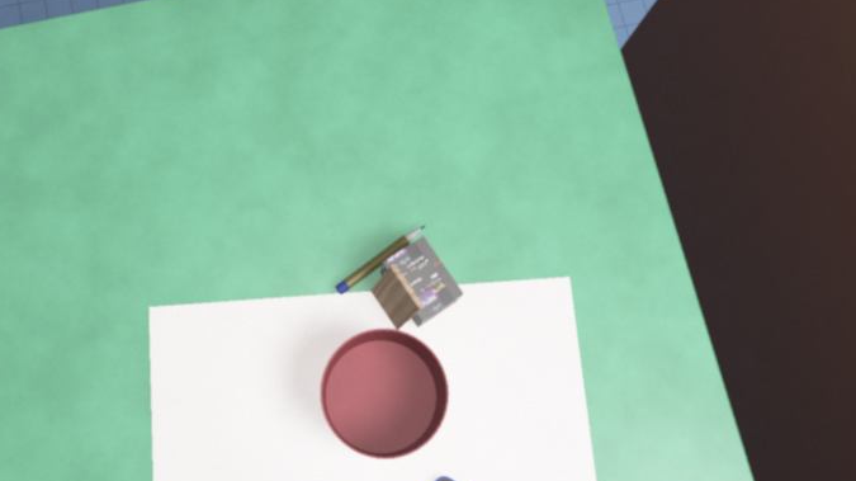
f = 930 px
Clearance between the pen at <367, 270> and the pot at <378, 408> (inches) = 2
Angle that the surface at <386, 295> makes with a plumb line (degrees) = 13
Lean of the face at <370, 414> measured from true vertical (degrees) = 90
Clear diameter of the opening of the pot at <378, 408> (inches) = 4
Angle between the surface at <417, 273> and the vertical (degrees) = 90
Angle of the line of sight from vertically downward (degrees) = 13
